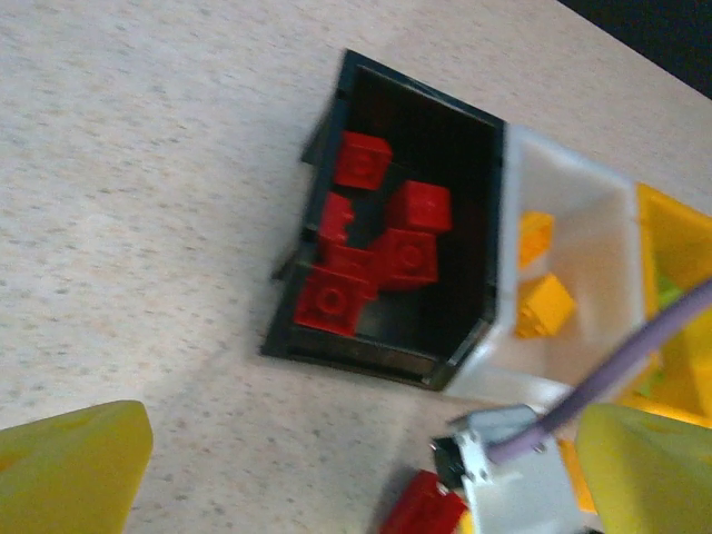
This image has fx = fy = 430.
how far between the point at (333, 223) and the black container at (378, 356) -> 3.4 in.
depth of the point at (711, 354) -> 13.7 in.
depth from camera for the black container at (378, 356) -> 10.1 in.
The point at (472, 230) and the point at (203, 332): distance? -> 7.0 in.
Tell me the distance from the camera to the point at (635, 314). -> 11.4 in.
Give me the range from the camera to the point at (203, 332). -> 10.2 in.
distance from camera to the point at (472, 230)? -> 10.9 in.
